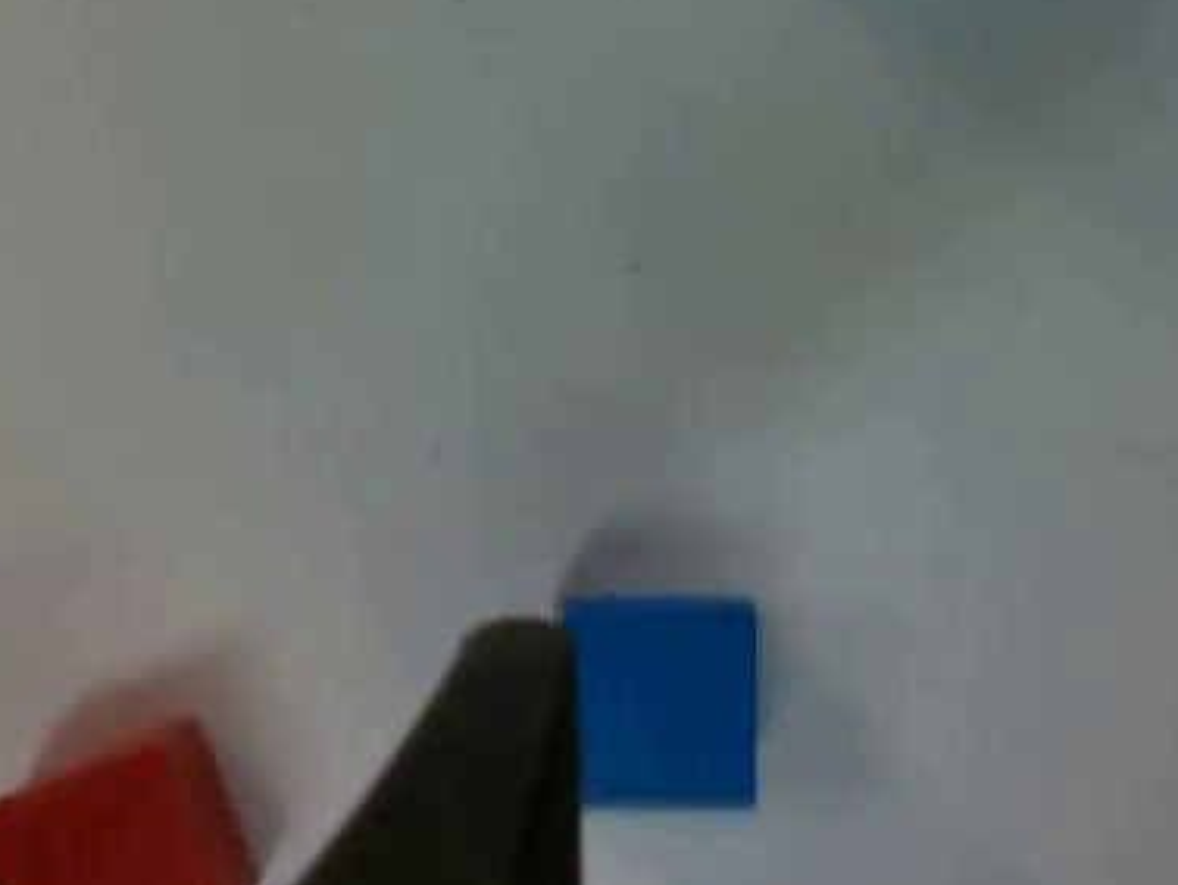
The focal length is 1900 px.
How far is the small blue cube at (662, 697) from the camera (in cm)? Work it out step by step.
Physical span ≈ 2.9 cm
Opposite edges: (662, 598), (662, 805)
Apparent span = 805 - 598 = 207 px
Depth = focal length × physical span / apparent span = 1900 × 2.9 / 207 = 26.6 cm
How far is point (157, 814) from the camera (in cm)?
26.6
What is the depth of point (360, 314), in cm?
30.6
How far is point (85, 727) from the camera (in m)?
0.295
